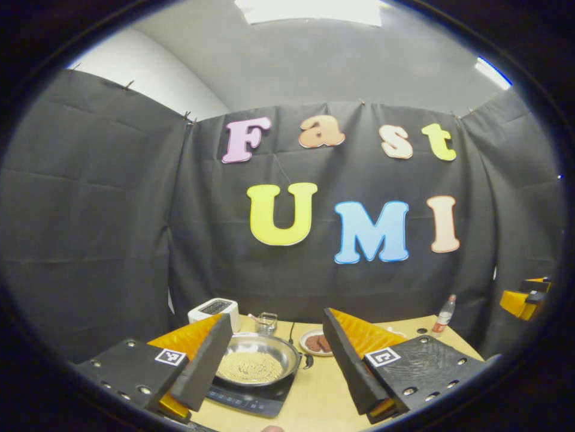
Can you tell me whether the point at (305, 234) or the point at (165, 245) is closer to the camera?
Comparing the point at (305, 234) and the point at (165, 245), the smaller distance from the camera belongs to the point at (305, 234).

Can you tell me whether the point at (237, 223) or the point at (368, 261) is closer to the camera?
Comparing the point at (237, 223) and the point at (368, 261), the smaller distance from the camera belongs to the point at (368, 261).

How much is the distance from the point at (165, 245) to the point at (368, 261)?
The actual distance between the point at (165, 245) and the point at (368, 261) is close to 19.3 inches.

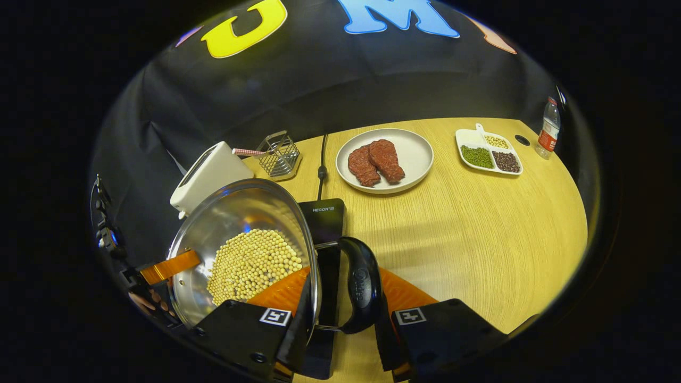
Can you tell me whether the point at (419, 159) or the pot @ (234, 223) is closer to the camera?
Comparing the point at (419, 159) and the pot @ (234, 223), the smaller distance from the camera belongs to the pot @ (234, 223).

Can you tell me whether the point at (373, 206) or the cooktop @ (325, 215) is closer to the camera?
Comparing the point at (373, 206) and the cooktop @ (325, 215), the smaller distance from the camera belongs to the cooktop @ (325, 215).

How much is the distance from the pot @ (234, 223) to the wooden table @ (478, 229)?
The actual distance between the pot @ (234, 223) and the wooden table @ (478, 229) is close to 15.0 inches.

